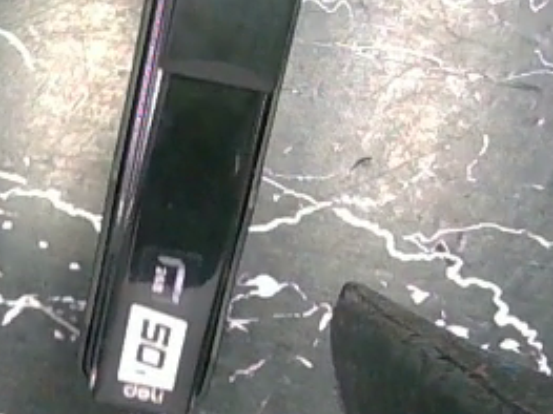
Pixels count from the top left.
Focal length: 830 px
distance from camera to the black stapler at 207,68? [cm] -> Approximately 17.4 cm
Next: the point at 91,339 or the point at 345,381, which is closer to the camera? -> The point at 345,381
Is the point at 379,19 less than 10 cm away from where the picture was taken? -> No
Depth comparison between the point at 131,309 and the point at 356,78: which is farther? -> The point at 356,78
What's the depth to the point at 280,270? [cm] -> Approximately 23.3 cm
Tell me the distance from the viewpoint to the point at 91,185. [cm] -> Approximately 22.3 cm
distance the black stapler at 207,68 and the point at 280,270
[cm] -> Approximately 7.7 cm
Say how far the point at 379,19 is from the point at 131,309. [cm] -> Approximately 10.7 cm
